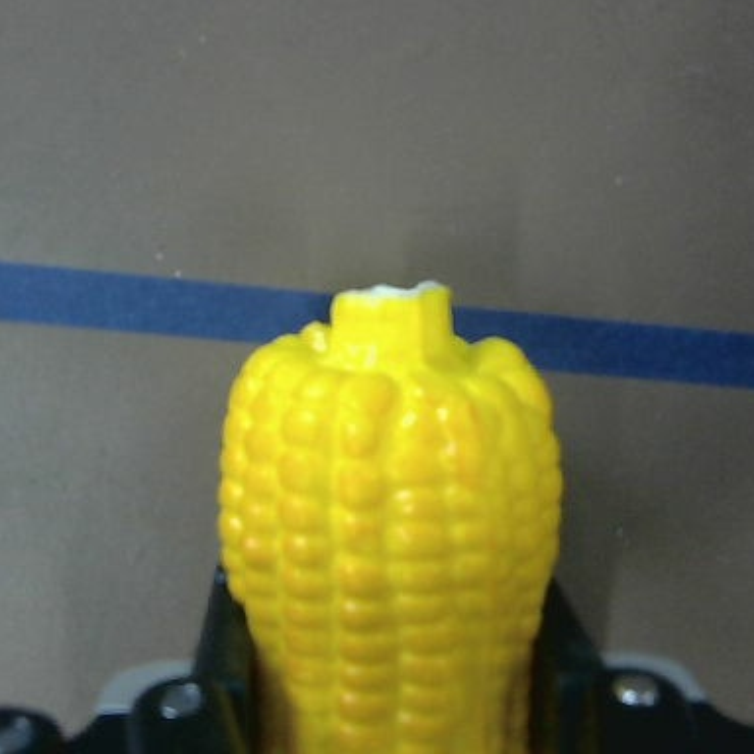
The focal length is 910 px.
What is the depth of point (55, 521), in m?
0.16
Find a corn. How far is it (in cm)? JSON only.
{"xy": [393, 474], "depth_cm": 11.3}
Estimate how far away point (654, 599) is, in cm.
16.5
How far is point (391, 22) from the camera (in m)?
0.15
